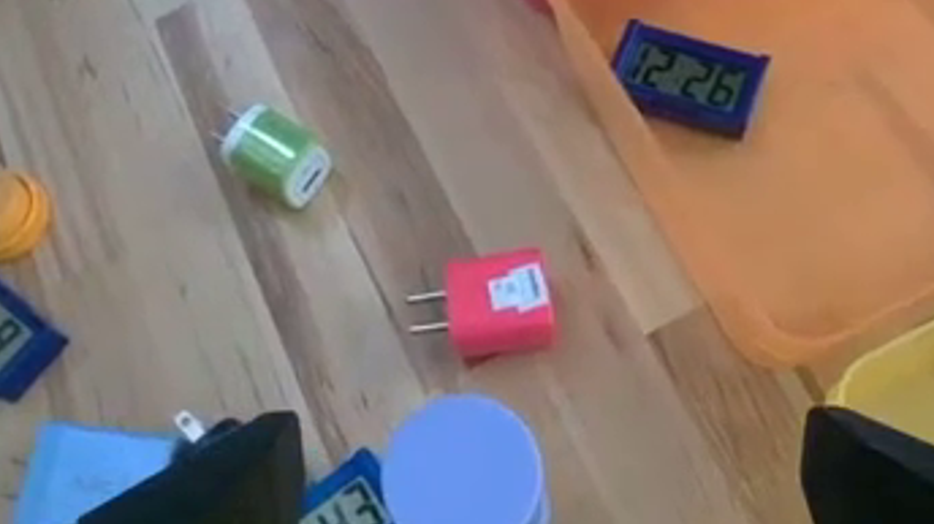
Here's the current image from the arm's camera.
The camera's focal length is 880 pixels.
> If you removed whichever of the red charger or the green roll is further left in the image, which would remain?
The red charger
> Would at least one of these be false in the camera view: 'the green roll is right of the gripper', 'the gripper is left of the green roll'?
Yes
> If you scatter-plot the objects' pixel coordinates on matplotlib's default y-up axes without inverting them, which of the green roll or the lavender hourglass is plotted higher?
The lavender hourglass
> Applying a synthetic depth-of-field filter focused right near the lens, which would lose less detail, the lavender hourglass or the green roll?
The lavender hourglass
